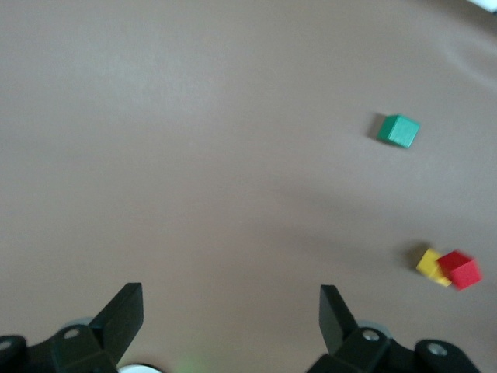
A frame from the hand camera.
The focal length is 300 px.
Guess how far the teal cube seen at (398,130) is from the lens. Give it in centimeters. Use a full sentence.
From the viewpoint of this photo, the teal cube seen at (398,130) is 57.4 cm away.
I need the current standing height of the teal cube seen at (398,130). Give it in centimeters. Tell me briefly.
The teal cube seen at (398,130) stands 4.0 cm high.
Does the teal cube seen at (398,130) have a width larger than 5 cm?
yes
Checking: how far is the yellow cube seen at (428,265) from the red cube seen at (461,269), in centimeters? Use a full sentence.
The distance of the yellow cube seen at (428,265) from the red cube seen at (461,269) is about 7.7 cm.
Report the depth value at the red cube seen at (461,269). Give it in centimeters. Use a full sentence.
From the lens, the red cube seen at (461,269) is about 57.4 cm away.
